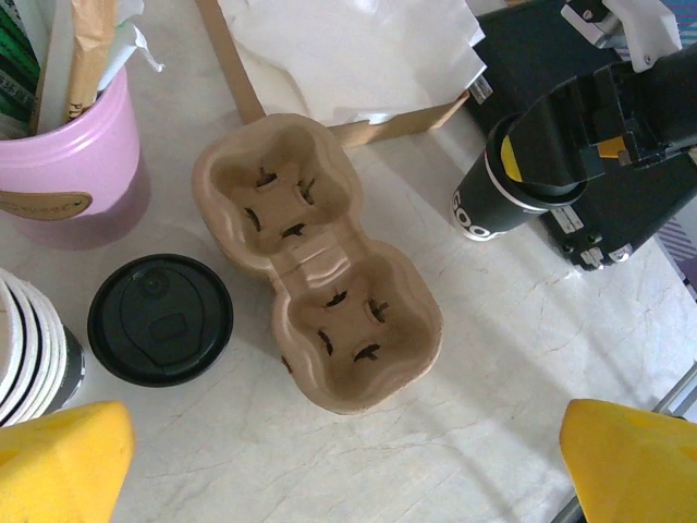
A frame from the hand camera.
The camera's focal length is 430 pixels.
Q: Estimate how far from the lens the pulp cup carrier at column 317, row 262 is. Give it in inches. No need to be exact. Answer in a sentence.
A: Relative to the camera, the pulp cup carrier at column 317, row 262 sits at a depth of 12 inches.
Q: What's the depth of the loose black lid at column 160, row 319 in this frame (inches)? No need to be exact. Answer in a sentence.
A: The loose black lid at column 160, row 319 sits 11 inches from the camera.
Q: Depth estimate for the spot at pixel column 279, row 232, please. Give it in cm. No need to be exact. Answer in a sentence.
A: The spot at pixel column 279, row 232 sits 34 centimeters from the camera.
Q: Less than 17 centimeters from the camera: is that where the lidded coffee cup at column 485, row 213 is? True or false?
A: False.
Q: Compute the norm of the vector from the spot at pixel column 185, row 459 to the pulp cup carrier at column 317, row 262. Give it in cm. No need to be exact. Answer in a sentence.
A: A straight line from the spot at pixel column 185, row 459 to the pulp cup carrier at column 317, row 262 would be 17 centimeters long.
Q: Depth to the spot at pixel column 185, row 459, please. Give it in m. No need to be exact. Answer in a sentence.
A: The camera sees the spot at pixel column 185, row 459 at a depth of 0.31 meters.
